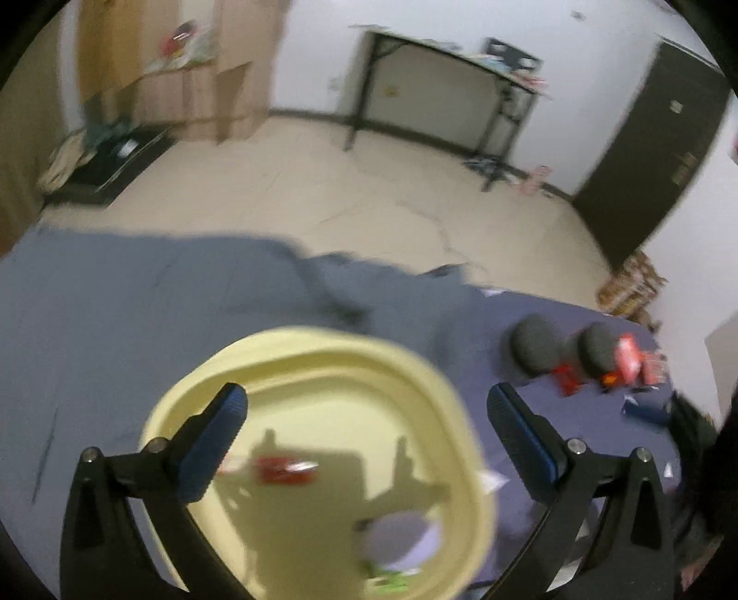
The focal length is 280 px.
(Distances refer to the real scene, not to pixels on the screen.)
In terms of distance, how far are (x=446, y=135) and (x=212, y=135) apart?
1.45 metres

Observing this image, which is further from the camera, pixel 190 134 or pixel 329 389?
pixel 190 134

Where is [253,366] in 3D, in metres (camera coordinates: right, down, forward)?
(-0.081, 0.046, 0.190)

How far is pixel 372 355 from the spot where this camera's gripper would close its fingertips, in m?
0.08

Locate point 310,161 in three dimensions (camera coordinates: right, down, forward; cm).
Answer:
(-26.4, -67.7, 122.0)

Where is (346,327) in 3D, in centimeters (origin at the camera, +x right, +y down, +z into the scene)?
(-1.7, 2.2, 25.5)

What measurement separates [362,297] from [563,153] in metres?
2.22

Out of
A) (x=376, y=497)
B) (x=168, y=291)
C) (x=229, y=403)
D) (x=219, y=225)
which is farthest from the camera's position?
(x=219, y=225)

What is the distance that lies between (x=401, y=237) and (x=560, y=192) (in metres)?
1.76

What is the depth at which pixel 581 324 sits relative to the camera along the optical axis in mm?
350

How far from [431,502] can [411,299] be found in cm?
19.4

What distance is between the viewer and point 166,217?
0.85 meters

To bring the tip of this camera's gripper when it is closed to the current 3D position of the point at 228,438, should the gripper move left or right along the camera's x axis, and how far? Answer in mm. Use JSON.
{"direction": "left", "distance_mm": 48}

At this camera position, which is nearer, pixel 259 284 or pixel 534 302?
pixel 259 284

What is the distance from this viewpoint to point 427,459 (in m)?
0.20

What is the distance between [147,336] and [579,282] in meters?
1.71

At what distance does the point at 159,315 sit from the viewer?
0.22 metres

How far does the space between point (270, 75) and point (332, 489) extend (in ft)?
6.11

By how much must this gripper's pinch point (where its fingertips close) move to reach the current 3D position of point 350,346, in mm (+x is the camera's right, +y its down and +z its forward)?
(-11, -2, 79)

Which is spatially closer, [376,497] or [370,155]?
[376,497]

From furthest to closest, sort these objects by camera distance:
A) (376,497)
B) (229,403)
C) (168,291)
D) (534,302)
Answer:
1. (534,302)
2. (168,291)
3. (376,497)
4. (229,403)

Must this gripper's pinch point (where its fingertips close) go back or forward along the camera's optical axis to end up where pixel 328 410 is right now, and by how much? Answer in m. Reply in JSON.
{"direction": "forward", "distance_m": 0.082}

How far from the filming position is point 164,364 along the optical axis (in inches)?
7.91

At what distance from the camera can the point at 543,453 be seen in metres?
0.06

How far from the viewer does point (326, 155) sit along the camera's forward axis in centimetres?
128.5

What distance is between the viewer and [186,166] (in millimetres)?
1043

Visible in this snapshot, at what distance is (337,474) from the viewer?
0.19 m
